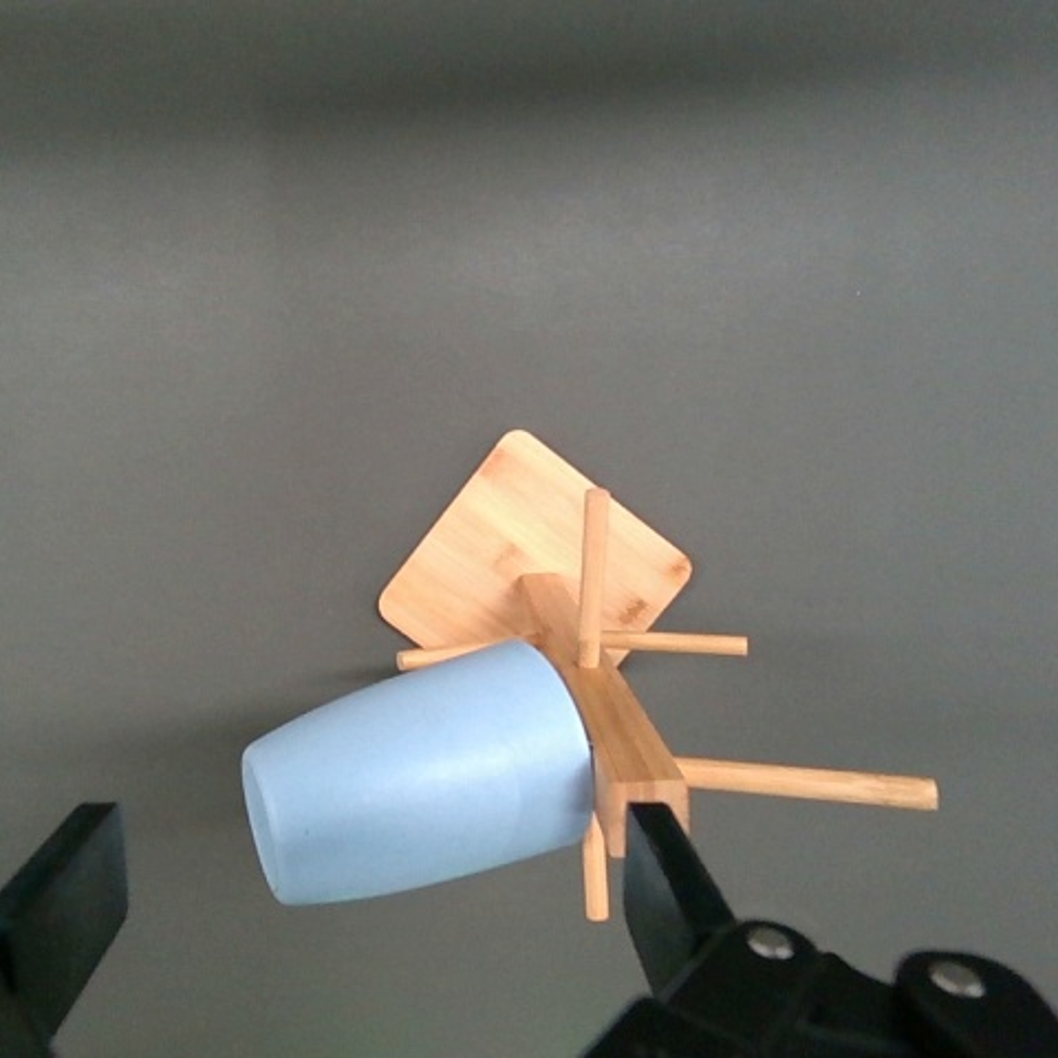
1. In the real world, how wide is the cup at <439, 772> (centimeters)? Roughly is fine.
7 centimeters
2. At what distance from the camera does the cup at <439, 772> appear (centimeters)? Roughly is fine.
27 centimeters
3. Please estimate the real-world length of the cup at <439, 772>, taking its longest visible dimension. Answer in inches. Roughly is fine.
4 inches
